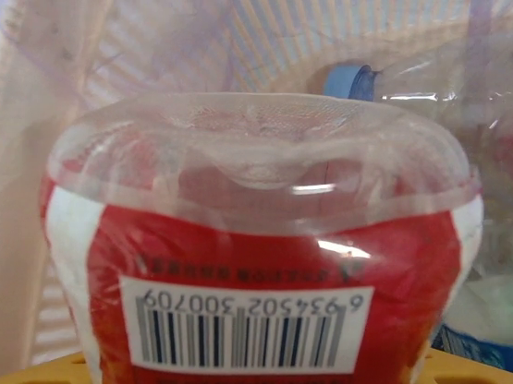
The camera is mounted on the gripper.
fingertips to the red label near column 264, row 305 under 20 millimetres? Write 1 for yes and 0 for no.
0
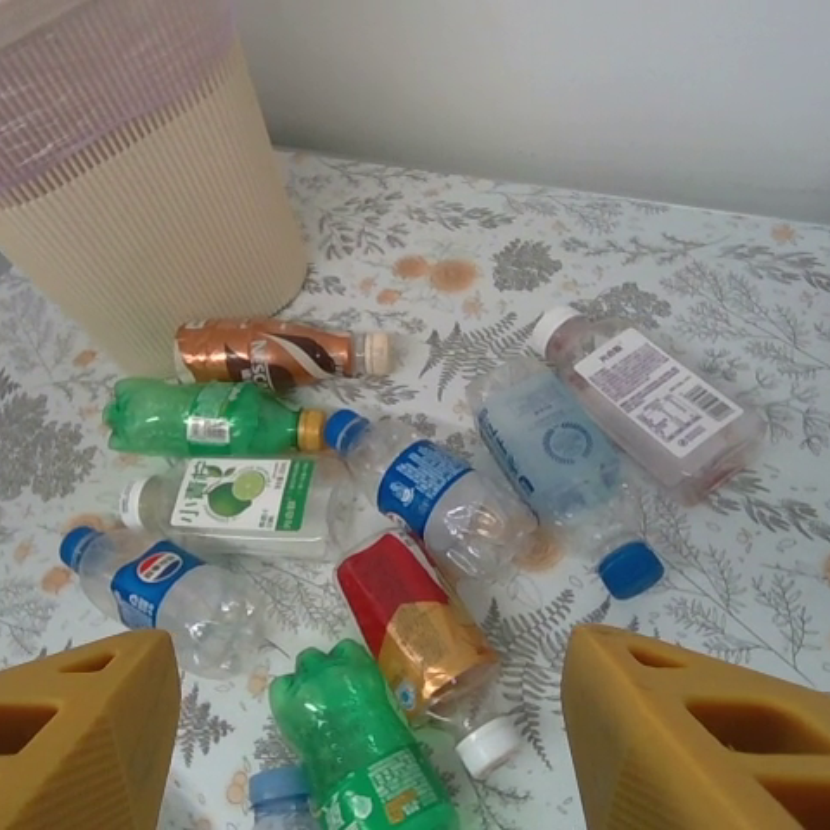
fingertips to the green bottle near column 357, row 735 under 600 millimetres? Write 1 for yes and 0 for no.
1
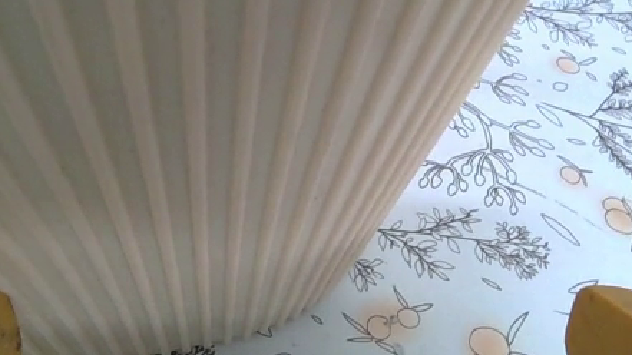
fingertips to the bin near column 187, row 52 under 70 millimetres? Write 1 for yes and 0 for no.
1
